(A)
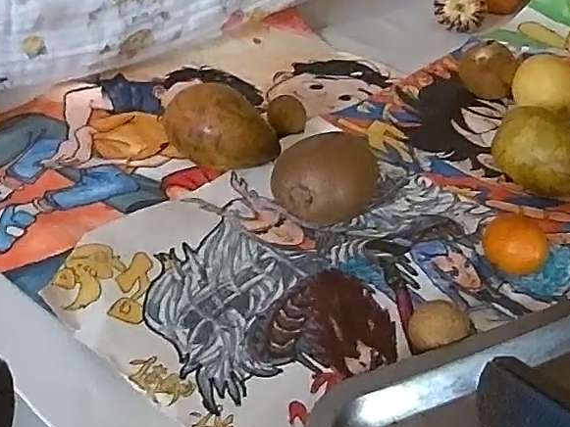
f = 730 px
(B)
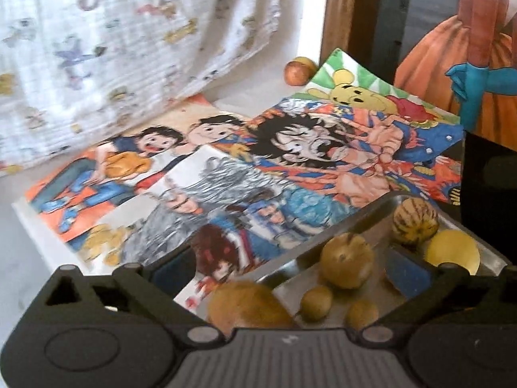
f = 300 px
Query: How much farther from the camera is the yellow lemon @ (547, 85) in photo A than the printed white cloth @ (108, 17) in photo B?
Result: 8.4 inches
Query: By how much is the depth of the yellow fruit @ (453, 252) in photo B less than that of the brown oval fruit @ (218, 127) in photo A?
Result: 7.2 inches
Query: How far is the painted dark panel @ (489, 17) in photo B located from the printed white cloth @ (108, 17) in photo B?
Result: 36.0 inches
